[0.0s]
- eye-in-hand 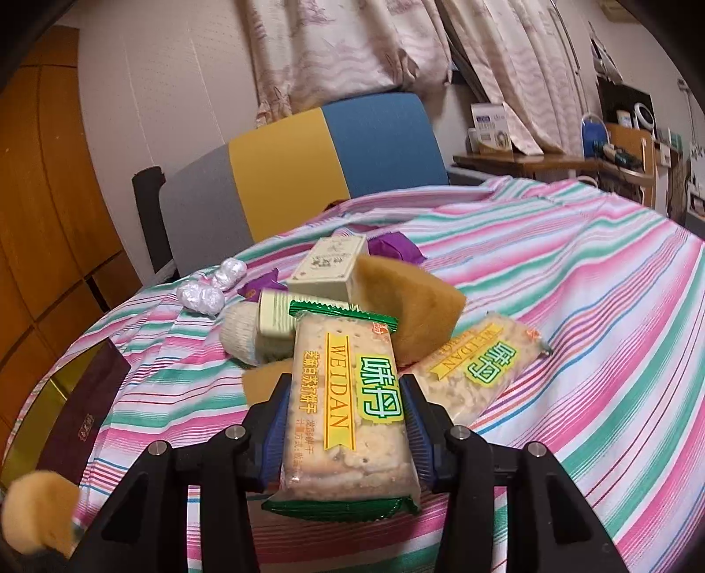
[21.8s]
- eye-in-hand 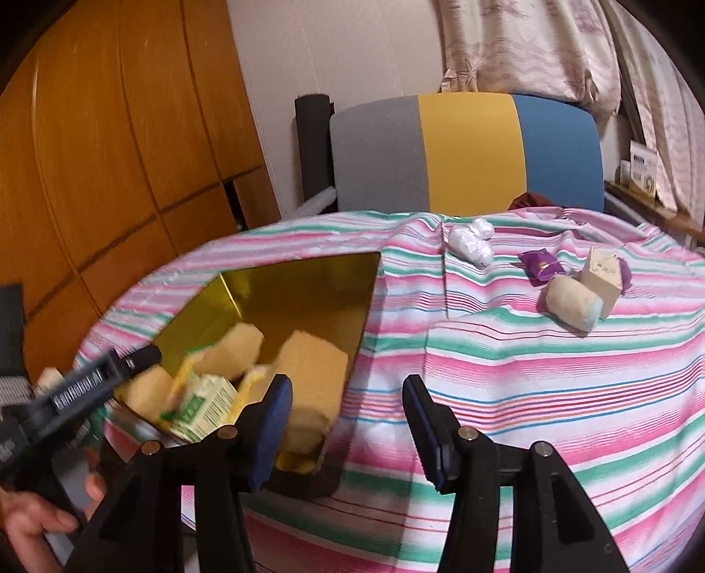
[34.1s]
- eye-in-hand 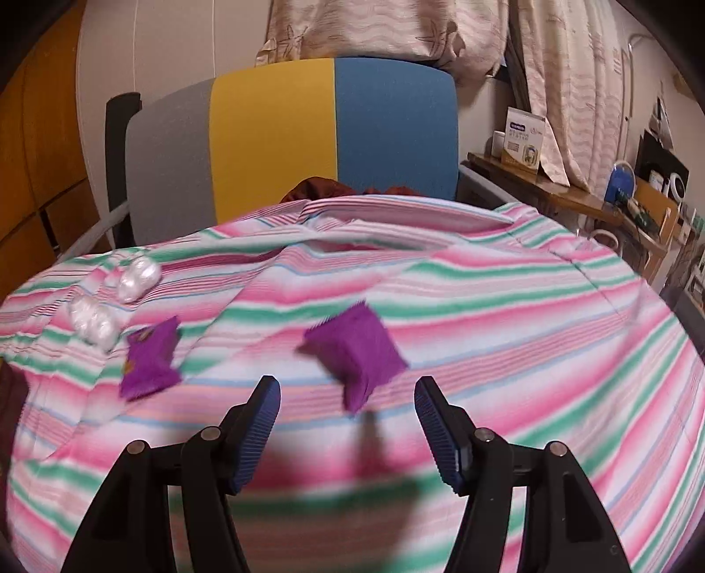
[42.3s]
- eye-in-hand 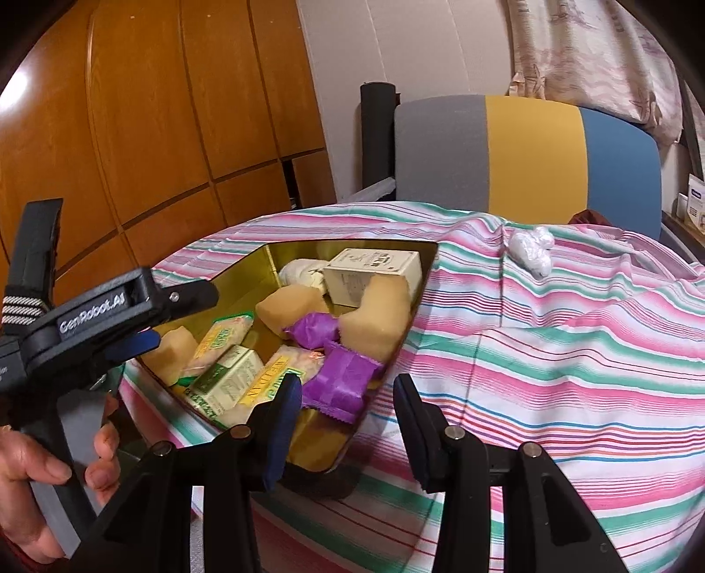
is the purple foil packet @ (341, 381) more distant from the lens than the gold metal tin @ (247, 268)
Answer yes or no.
No.

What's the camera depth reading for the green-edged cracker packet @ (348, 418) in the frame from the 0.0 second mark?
It's 9.2 cm away.

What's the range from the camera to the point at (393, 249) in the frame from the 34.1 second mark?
Depth: 31.4 cm.

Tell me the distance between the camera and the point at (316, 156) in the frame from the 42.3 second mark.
It's about 127.5 cm away.

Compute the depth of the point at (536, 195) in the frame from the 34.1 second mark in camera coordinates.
That's 60.1 cm.

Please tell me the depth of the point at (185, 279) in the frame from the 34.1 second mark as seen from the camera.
The point at (185, 279) in the frame from the 34.1 second mark sits about 25.8 cm away.

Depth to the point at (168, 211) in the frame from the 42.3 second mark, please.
71.6 cm from the camera.

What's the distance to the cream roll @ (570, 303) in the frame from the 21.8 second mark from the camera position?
Close to 21.1 cm.

